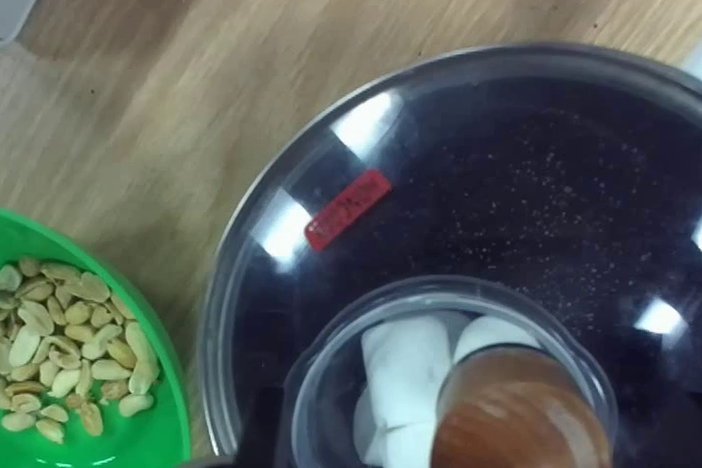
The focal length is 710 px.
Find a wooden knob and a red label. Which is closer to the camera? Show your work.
Wooden knob: pixel (520, 466), depth ≈ 12.3 cm
Red label: pixel (366, 192), depth ≈ 17.1 cm
Comparison: 12.3 < 17.1
Closer: wooden knob
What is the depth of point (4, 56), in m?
0.266
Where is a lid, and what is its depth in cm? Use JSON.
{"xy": [546, 169], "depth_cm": 16.2}
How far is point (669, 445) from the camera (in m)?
0.163
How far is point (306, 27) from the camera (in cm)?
24.6
